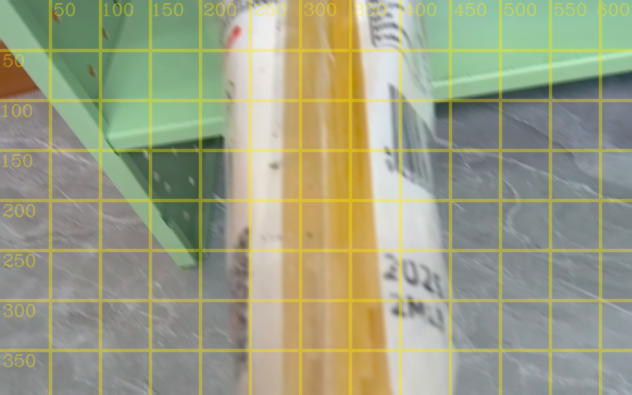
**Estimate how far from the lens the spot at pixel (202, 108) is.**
roughly 247 mm

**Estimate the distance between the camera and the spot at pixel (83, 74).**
roughly 259 mm

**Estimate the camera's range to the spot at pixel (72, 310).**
roughly 350 mm

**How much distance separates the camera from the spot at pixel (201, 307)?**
roughly 331 mm

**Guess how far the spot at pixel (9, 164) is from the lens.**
roughly 454 mm

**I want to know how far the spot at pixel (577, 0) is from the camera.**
roughly 242 mm

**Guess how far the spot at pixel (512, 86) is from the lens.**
roughly 226 mm

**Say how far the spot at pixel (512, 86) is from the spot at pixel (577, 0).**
roughly 61 mm

